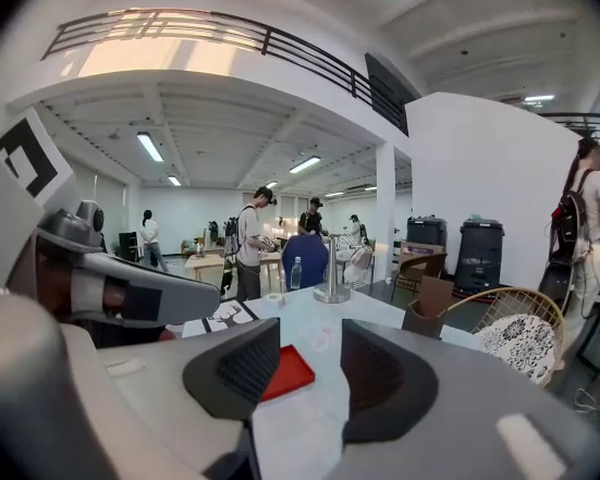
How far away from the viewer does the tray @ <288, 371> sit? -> around 27.0 centimeters
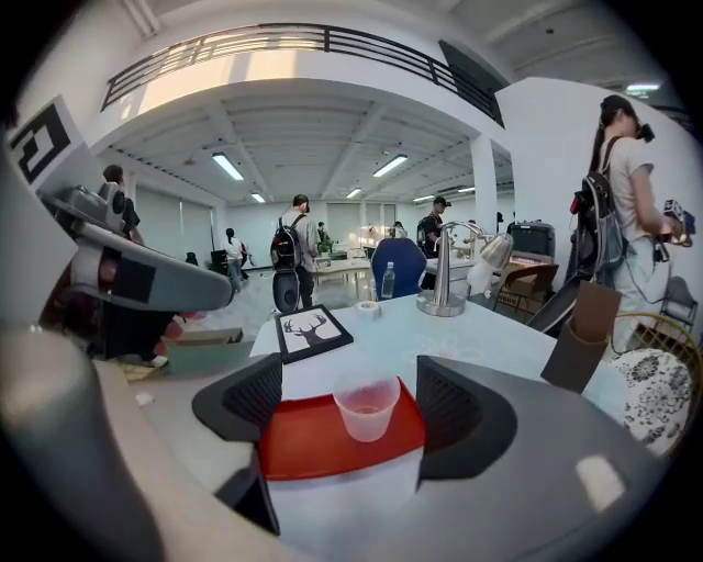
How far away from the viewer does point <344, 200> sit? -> around 505.0 centimeters
